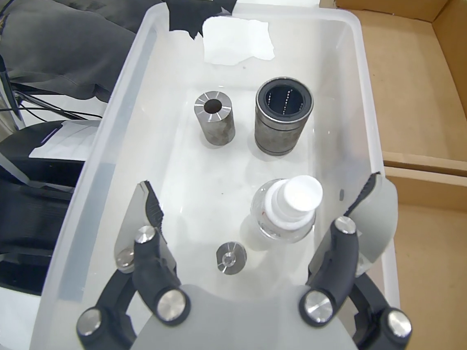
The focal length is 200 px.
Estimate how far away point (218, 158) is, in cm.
23.2
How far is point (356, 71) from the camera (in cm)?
15.5
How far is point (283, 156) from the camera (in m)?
0.233
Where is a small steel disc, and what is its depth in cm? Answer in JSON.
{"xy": [230, 258], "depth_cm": 15.6}
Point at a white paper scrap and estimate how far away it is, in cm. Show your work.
Position in the image: (239, 43)
Endpoints: (203, 42), (271, 39)
Span in the image = √((271 − 203)² + (42 − 39)²) = 68 px
Actual span ≈ 7.3 cm
Depth = focal length × actual span ÷ span in the image = 200 × 7.3 ÷ 68 = 21.5 cm
